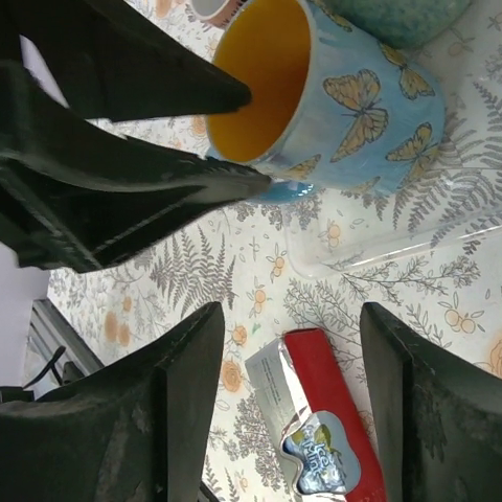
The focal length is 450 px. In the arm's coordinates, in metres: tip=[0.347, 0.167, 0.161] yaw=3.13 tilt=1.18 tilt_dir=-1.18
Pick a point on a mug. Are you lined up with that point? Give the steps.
Mug: pixel (337, 128)
Spot straight below the gripper: (478, 313)
Offset right in the image ~ -0.018 m
Offset up in the image ~ 0.085 m
Image right, in the arm's axes = (cos(yaw), sin(yaw)) = (cos(3.13), sin(3.13)) = (-1.000, 0.012)
Image up, in the arm's axes = (-sin(yaw), cos(yaw)) = (-0.012, -1.000)
Move = offset right * image right + offset up * image up = -0.018 * (-1.000, 0.012) + 0.085 * (-0.012, -1.000) = (0.017, -0.085) m
Target = tip + move = (0.347, 0.167) + (0.017, -0.085) = (0.364, 0.082) m
Length of the move = sqrt(0.017**2 + (-0.085)**2) = 0.087 m
Lined up (within 0.02 m)? 0.087 >= 0.02, so no
